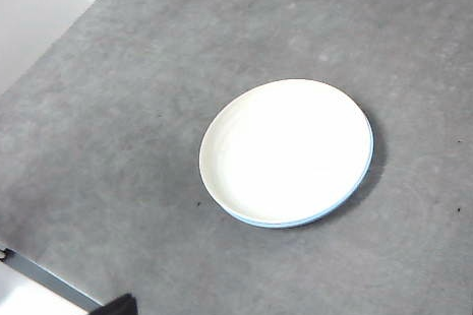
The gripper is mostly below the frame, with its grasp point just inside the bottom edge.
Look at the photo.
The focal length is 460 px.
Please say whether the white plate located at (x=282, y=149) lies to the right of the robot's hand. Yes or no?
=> No
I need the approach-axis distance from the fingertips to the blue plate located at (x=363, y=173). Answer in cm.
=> Looking down the gripper's axis, the fingertips are behind the blue plate located at (x=363, y=173) by 37.8 cm.
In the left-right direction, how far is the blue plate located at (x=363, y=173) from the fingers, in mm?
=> The lateral shift required before the jaws line up with the blue plate located at (x=363, y=173) is 64 mm right.
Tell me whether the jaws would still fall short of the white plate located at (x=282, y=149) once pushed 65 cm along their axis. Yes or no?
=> No
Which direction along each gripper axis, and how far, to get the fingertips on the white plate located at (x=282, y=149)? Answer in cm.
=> Using the gripper's own axes, the move from the fingertips to the white plate located at (x=282, y=149) is 2.8 cm left, 7.5 cm down and 43.6 cm forward.
